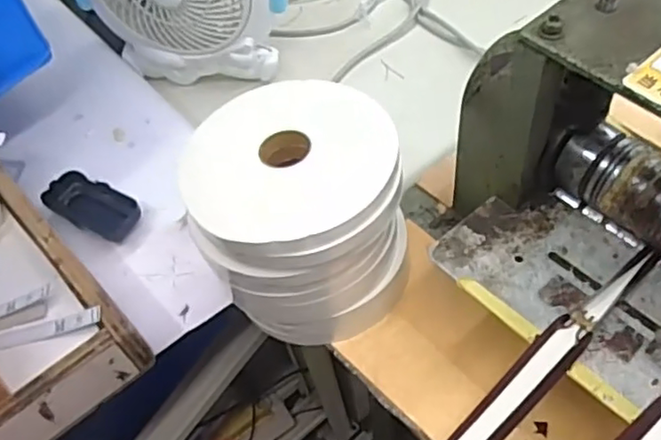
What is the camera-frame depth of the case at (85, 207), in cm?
65.7
